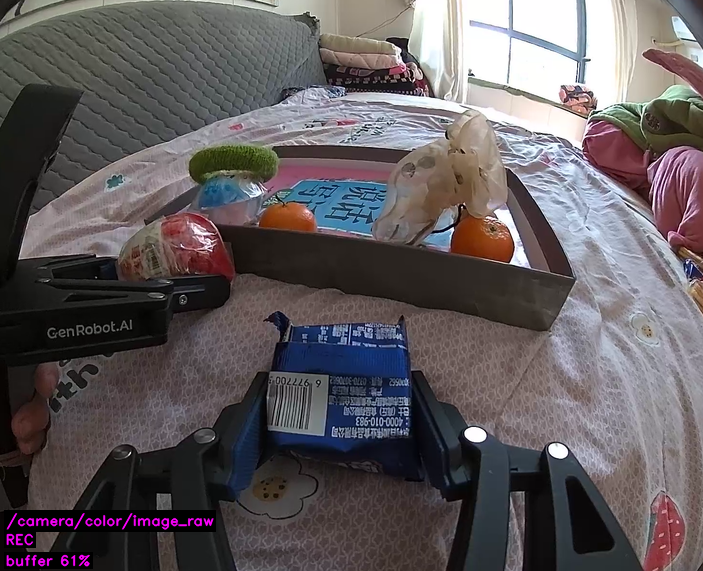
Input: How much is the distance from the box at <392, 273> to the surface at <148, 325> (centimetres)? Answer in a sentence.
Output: My estimate is 11.8 cm.
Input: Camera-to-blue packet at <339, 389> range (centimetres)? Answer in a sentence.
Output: I'd estimate 9.5 cm.
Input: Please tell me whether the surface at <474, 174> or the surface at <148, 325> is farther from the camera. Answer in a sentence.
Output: The surface at <474, 174> is further away.
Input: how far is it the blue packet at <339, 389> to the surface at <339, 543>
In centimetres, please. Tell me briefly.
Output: roughly 5.8 cm
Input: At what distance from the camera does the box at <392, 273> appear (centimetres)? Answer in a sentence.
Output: I'd say 15.4 cm.
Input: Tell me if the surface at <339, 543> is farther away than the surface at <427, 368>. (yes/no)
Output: no
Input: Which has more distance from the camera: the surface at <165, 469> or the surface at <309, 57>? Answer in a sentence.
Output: The surface at <309, 57> is deeper.
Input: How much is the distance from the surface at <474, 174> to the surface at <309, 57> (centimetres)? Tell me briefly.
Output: ~177.2 cm
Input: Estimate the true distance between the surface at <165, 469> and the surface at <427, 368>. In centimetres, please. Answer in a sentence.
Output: It comes to 11.0 cm.
